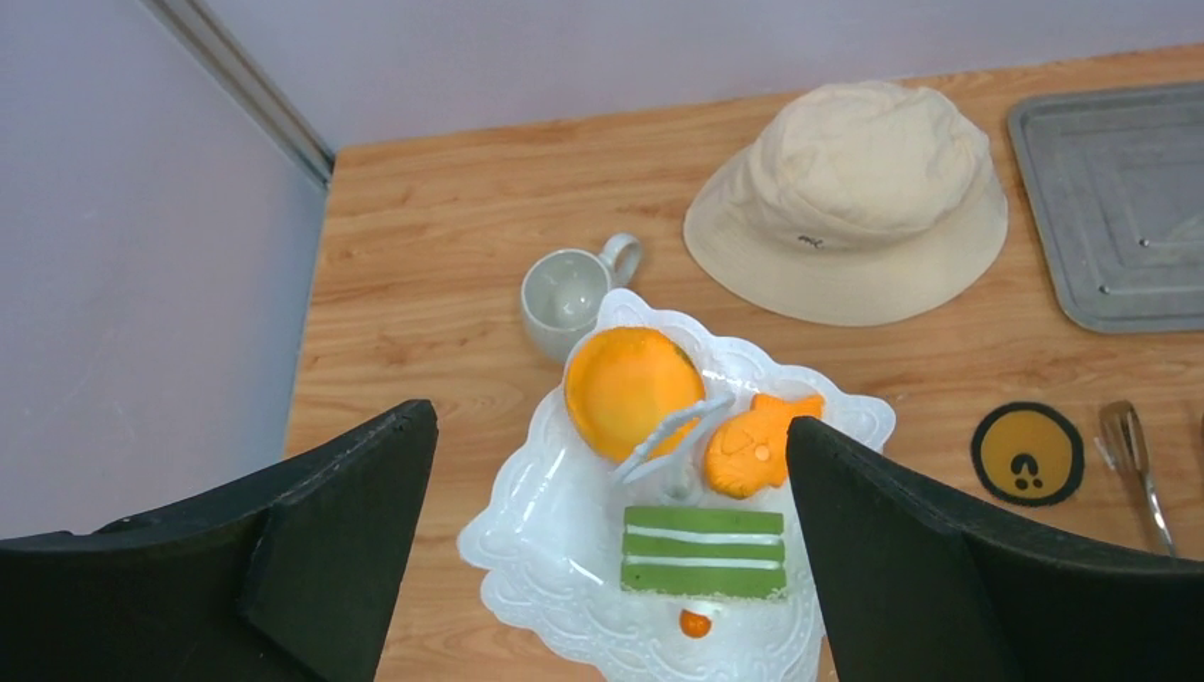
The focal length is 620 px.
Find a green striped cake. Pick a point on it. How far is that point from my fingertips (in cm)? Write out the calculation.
Where the fingertips would meet: at (610, 424), depth ≈ 14.9 cm
Green striped cake: at (700, 553), depth ≈ 24.7 cm
Ahead = object depth − fingertip depth = 24.7 − 14.9 = 9.8 cm
Right of the fingertips ≈ 3.6 cm
Down from the fingertips ≈ 6.4 cm
Total distance = √(ahead² + right² + down²) = √(9.8² + 3.6² + 6.4²) = 12.2 cm
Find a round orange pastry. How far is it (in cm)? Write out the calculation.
Position in the image: (633, 380)
Edge pixels: (575, 424), (675, 345)
Size in pixels = √((675 − 575)² + (424 − 345)²) = 127 px
Real size ≈ 5.6 cm
Distance = focal length × real size / size in pixels = 620 × 5.6 / 127 = 27.3 cm
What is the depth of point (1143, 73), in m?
0.610
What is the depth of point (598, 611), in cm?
26.2
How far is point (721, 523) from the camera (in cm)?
25.0
